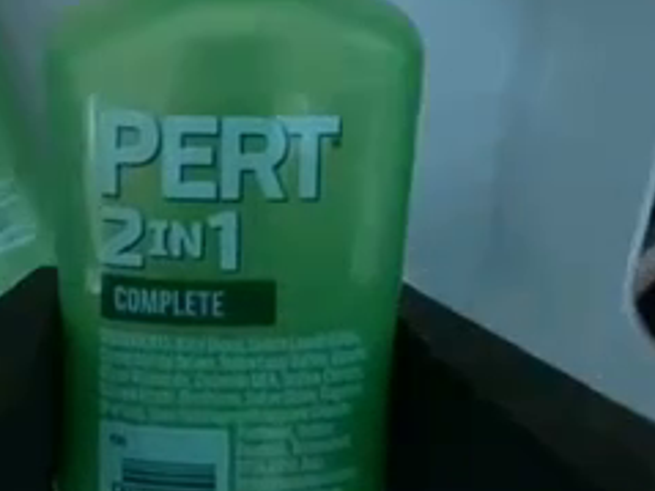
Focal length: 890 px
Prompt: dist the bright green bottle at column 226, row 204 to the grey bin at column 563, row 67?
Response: Roughly 14.9 centimetres

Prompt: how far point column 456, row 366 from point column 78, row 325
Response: Roughly 3.4 centimetres

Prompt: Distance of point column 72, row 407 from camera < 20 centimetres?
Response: Yep

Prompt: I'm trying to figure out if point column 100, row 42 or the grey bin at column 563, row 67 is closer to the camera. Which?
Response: Point column 100, row 42

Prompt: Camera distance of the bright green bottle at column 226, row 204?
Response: Roughly 7.9 centimetres

